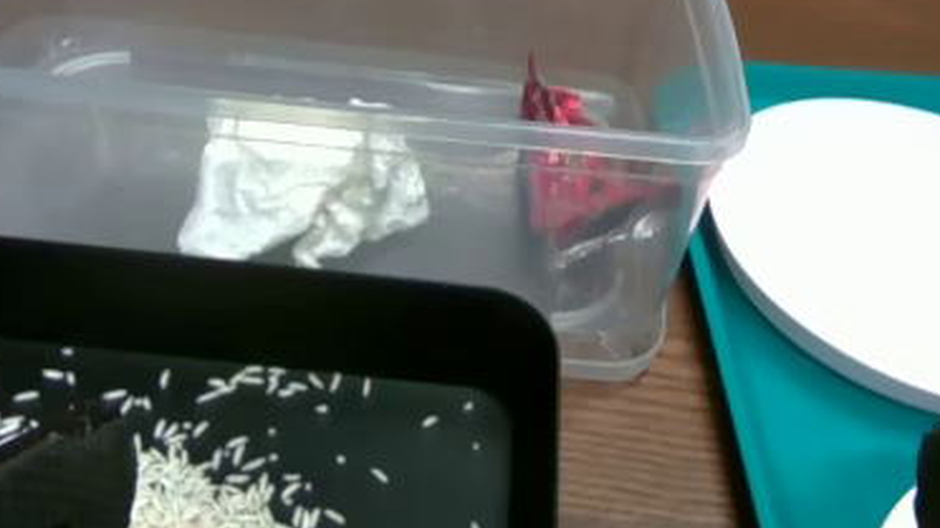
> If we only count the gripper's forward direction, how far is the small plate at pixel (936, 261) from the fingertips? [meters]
0.227 m
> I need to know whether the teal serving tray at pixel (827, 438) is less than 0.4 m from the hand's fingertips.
Yes
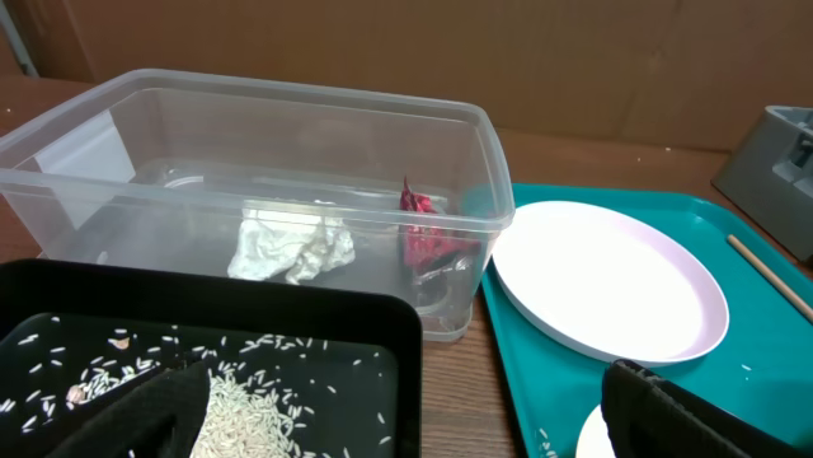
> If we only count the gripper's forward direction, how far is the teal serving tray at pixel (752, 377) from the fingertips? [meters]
0.148 m
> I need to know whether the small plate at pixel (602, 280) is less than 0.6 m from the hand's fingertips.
Yes
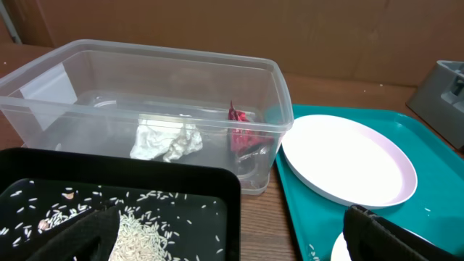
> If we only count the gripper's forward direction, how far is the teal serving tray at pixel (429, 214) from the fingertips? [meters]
0.149 m
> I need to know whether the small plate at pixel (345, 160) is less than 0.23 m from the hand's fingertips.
No
